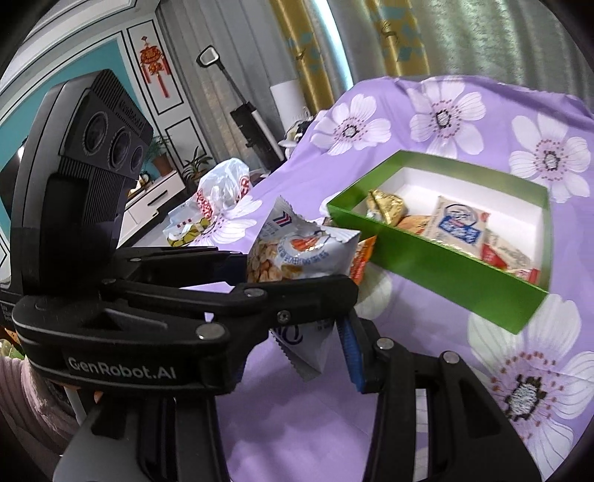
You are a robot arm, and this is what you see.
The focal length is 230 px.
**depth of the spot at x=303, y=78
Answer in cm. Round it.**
105

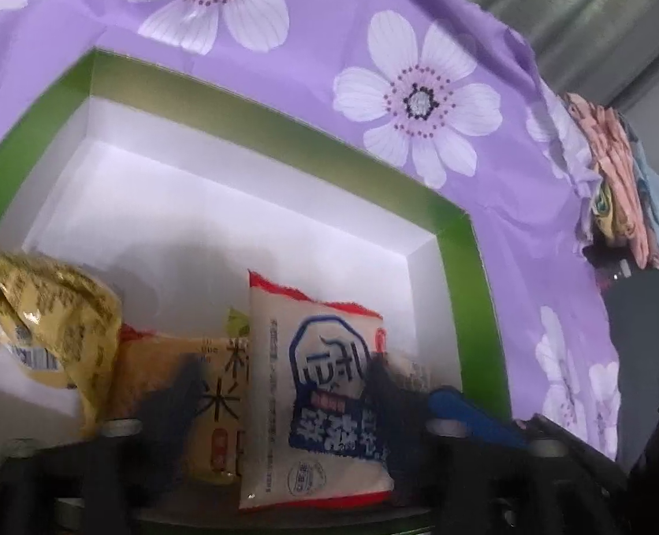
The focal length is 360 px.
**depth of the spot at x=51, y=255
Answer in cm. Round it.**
14

